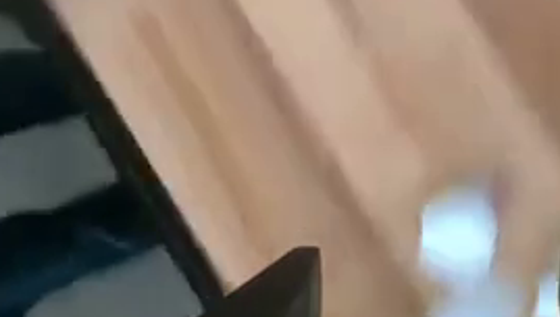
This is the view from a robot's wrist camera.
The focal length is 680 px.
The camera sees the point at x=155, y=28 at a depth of 33.8 cm.
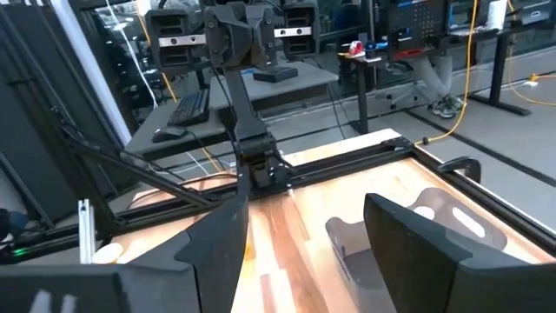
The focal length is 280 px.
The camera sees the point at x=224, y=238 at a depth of 7.4 cm.
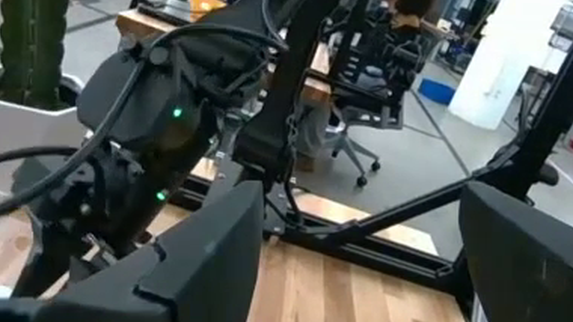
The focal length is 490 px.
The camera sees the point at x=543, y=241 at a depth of 7.4 cm.
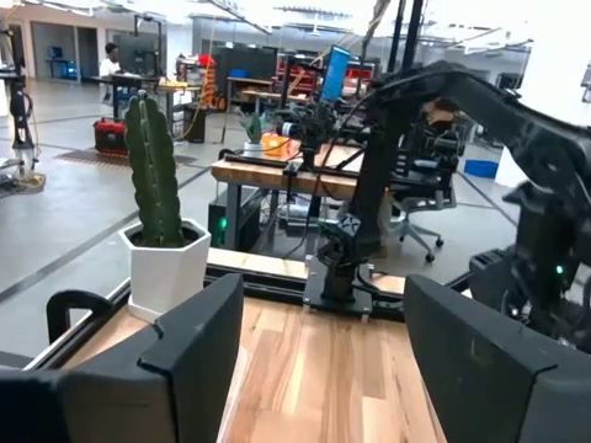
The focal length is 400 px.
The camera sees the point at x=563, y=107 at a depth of 461.9 cm.
